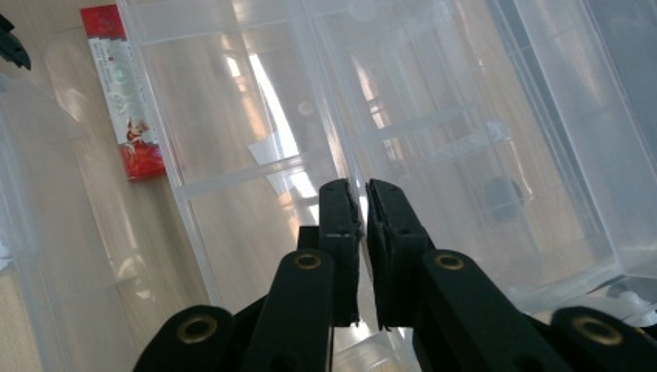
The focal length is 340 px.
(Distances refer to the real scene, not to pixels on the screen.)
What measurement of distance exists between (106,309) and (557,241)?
1.344 ft

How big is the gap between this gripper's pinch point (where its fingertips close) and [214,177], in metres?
0.213

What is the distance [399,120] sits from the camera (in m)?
0.314

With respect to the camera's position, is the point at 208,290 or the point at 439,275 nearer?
the point at 439,275

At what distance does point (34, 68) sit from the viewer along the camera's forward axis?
26.5 cm

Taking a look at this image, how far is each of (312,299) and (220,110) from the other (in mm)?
279

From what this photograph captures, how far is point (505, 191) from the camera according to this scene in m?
0.340

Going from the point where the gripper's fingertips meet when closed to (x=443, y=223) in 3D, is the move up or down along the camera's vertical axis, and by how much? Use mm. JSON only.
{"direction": "down", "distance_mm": 26}

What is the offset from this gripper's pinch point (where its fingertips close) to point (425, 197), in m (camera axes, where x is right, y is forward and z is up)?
(0.081, 0.195, -0.002)

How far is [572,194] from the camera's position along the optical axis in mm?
358

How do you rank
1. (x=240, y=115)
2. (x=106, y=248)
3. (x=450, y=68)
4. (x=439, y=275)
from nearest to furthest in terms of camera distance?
(x=439, y=275) < (x=106, y=248) < (x=240, y=115) < (x=450, y=68)

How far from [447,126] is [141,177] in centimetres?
27.7

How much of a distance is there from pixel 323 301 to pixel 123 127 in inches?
10.76

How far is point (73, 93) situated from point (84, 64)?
0.088ft

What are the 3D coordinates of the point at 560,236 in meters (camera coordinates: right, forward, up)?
(0.238, 0.340, -0.050)

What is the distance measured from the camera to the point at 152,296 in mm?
261

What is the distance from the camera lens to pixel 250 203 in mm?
295

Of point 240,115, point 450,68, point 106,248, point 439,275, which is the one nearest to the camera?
point 439,275

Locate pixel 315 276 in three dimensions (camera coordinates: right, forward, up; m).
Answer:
(-0.002, 0.069, -0.019)

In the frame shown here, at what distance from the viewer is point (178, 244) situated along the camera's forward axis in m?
0.272

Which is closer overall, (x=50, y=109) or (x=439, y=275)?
(x=439, y=275)

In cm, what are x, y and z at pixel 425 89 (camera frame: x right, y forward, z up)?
(9.6, 32.8, 9.6)

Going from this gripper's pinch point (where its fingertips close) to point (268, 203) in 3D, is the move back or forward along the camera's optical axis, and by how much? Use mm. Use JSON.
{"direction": "forward", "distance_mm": 184}

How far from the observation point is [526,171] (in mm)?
353

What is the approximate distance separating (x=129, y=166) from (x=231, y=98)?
10.6 cm

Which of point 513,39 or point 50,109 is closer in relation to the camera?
point 50,109

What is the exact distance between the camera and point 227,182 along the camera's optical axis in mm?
297
